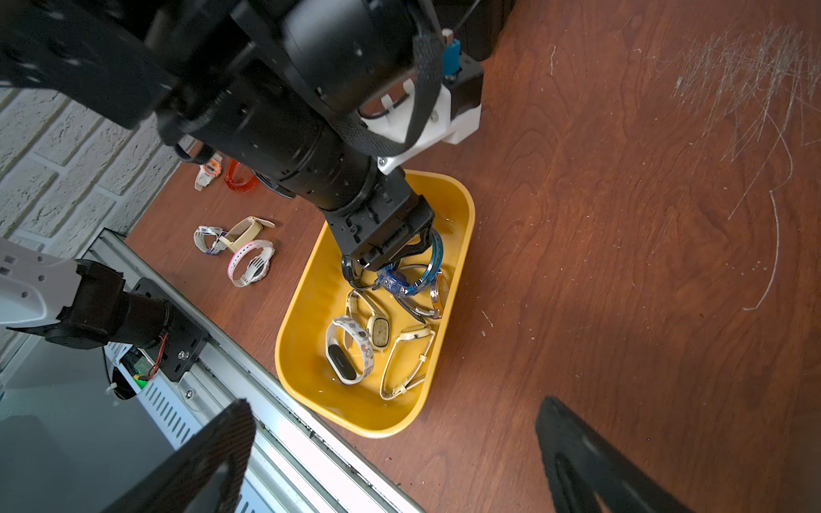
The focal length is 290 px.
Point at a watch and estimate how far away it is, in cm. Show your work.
Location: (343, 367)
Edges: (340, 316), (356, 383)
Span in the image = sqrt((356 - 340)^2 + (383 - 316)^2) = 69 px
Physical span: about 6.9 cm
Distance = focal length * physical span / span in the image = 290 * 6.9 / 69 = 29.0 cm
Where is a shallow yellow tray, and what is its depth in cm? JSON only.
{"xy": [355, 407], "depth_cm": 27.9}
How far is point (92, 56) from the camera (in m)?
0.10
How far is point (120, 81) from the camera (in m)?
0.11
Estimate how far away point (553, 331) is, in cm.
28.3
